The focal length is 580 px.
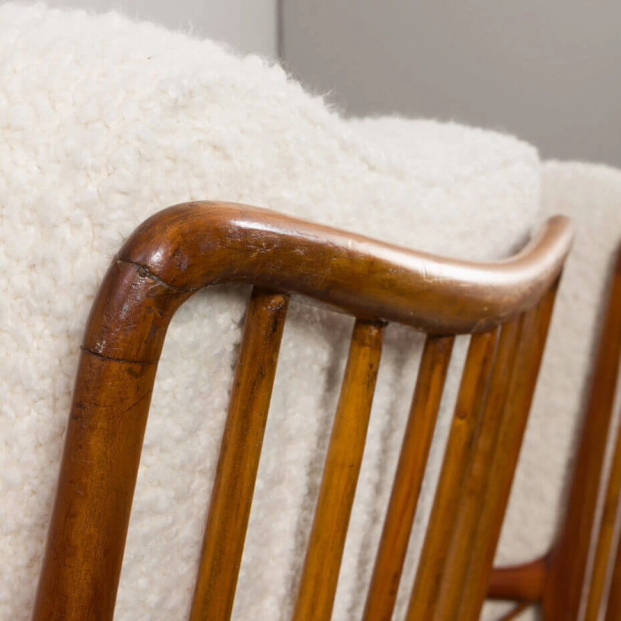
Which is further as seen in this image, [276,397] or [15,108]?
[276,397]

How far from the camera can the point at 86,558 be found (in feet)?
0.72

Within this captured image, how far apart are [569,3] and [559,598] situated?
0.98 metres

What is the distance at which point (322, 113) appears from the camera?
0.30 m

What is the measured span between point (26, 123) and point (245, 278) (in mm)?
111

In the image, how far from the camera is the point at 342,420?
1.01ft

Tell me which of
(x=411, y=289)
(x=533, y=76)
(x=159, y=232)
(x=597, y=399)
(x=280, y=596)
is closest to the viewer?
(x=159, y=232)

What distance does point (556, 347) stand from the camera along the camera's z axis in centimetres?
72

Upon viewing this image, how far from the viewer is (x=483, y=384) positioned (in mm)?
406

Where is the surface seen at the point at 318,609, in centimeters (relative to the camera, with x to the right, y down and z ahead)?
(0, 16, 31)

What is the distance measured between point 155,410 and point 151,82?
0.14 metres

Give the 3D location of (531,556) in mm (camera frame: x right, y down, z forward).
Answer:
(287, 319, 750)

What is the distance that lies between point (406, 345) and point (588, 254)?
0.41 meters

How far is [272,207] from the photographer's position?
292 millimetres

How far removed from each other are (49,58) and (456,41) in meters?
1.05

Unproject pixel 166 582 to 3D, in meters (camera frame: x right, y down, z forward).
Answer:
(-0.07, 0.13, 0.28)

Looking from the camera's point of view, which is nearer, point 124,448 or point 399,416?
point 124,448

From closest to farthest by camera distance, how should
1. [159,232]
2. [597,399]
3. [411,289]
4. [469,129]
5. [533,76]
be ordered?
[159,232] → [411,289] → [469,129] → [597,399] → [533,76]

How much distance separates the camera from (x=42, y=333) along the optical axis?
24cm

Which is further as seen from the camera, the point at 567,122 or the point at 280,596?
the point at 567,122

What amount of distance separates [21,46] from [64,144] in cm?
6

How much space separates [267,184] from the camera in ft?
0.94

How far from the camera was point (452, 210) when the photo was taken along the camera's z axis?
41 cm
